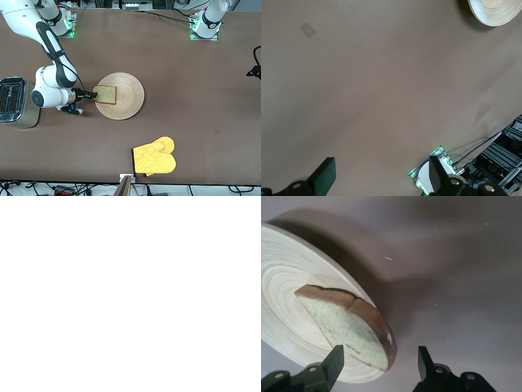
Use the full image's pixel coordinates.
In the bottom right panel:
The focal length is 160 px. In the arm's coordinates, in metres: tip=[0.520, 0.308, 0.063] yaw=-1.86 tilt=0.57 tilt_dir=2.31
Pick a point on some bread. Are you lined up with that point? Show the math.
Bread: pixel (346, 326)
Going straight down, the gripper lands at: (383, 348)
Gap right in the picture ≈ -0.051 m
Gap up in the picture ≈ 0.005 m
Picture right, in the arm's axes = (cos(yaw), sin(yaw)) = (cos(-1.86), sin(-1.86)) = (-0.285, -0.958)
Picture up, in the arm's axes = (-sin(yaw), cos(yaw)) = (0.958, -0.285)
Move = gap right · picture right + gap up · picture up = -0.051 · (-0.285, -0.958) + 0.005 · (0.958, -0.285) = (0.019, 0.047) m
New position = tip + move = (0.520, 0.308) + (0.019, 0.047) = (0.539, 0.355) m
Length of the move = √(0.019² + 0.047²) = 0.051 m
Lined up (within 0.02 m)? 0.051 ≥ 0.02, so no
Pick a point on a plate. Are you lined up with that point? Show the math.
Plate: pixel (285, 298)
Going straight down, the gripper lands at: (383, 348)
Gap right in the picture ≈ -0.197 m
Gap up in the picture ≈ -0.013 m, ignoring height (the point only appears above the landing spot because of the viewpoint)
Picture right, in the arm's axes = (cos(yaw), sin(yaw)) = (cos(-1.86), sin(-1.86)) = (-0.285, -0.958)
Picture up, in the arm's axes = (-sin(yaw), cos(yaw)) = (0.958, -0.285)
Move = gap right · picture right + gap up · picture up = -0.197 · (-0.285, -0.958) + (-0.013) · (0.958, -0.285) = (0.044, 0.192) m
New position = tip + move = (0.520, 0.308) + (0.044, 0.192) = (0.564, 0.500) m
Length of the move = √(0.044² + 0.192²) = 0.197 m
Lined up (within 0.02 m)? 0.197 ≥ 0.02, so no
